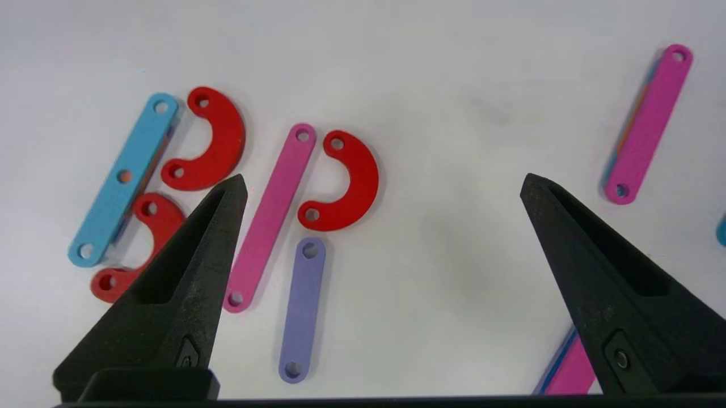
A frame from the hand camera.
(1) Checking: how far is the light-blue strip at (x=122, y=182) from my camera right now (centimeters)?
Solution: 23.2
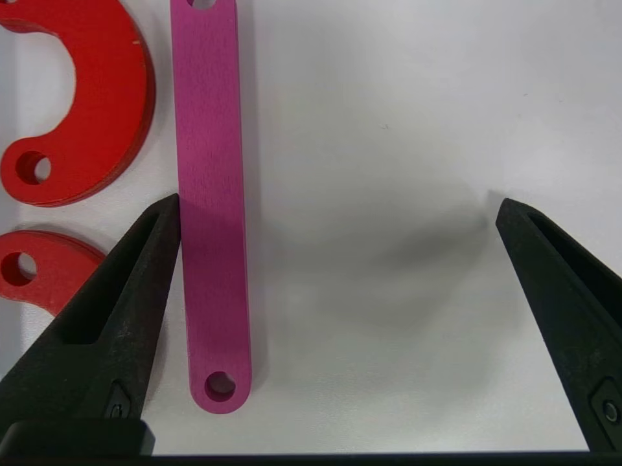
(2) Checking: how far is the surface at (x=86, y=162) from my camera right now (centimeters)?
Solution: 11.4
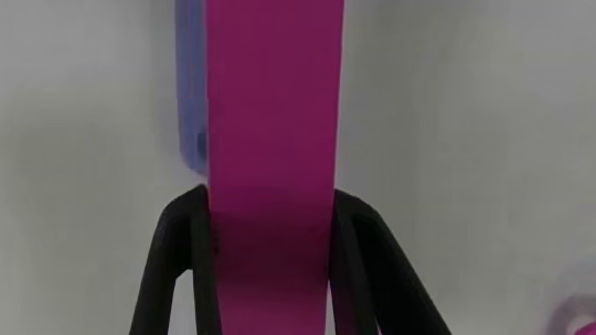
(3) Checking: how far is the pink strip at (x=275, y=73) from my camera right now (centimeters)?
Solution: 11.4
